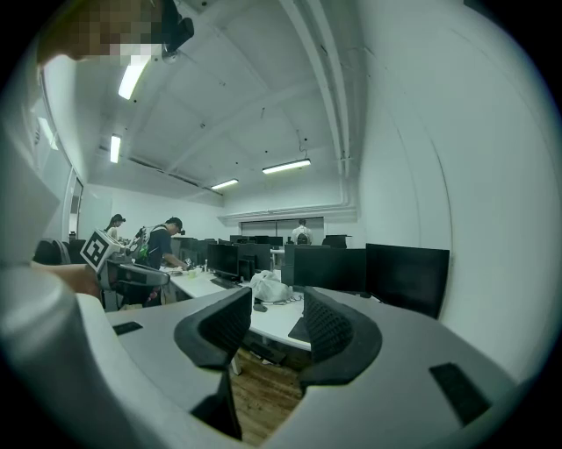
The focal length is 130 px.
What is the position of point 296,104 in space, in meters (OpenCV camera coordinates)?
(0.262, -1.980, 1.798)

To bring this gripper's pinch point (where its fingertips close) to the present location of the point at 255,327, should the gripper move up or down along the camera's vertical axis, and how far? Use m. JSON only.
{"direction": "down", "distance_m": 0.577}

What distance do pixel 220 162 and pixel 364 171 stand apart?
373.8 centimetres

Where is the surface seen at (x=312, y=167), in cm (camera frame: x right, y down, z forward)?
(91.7, -161.1, 366.1)

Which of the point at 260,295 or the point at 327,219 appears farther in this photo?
the point at 327,219

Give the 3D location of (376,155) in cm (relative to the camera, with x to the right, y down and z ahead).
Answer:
(117.5, -81.9, 132.6)

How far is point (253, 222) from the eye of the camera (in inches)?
205.44

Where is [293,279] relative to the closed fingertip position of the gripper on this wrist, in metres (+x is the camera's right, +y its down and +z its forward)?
(0.112, 0.415, 0.919)

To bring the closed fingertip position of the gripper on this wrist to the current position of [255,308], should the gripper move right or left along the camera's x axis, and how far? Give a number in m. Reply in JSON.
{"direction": "left", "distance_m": 0.174}

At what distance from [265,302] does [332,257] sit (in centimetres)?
63.7

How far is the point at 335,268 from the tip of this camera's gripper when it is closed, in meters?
0.930

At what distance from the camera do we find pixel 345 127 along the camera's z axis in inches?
63.59

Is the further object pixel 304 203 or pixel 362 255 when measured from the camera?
pixel 304 203

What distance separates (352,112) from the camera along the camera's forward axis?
1.672m

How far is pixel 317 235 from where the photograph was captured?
404.7cm

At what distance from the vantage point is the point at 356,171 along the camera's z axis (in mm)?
3150

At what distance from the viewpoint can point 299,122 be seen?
2.191 metres

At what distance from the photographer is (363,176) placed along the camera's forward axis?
234.6 centimetres

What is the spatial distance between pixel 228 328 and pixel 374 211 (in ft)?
7.351

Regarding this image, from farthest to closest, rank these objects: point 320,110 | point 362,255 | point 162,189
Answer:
point 162,189 > point 320,110 > point 362,255

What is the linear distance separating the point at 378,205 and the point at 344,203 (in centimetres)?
174.4

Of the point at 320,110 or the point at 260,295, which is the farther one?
the point at 320,110

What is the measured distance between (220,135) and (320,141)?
2251 mm

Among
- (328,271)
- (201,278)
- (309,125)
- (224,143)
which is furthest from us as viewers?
(224,143)

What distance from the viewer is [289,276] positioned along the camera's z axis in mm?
1196

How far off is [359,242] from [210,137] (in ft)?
14.799

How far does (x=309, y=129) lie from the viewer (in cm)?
235.3
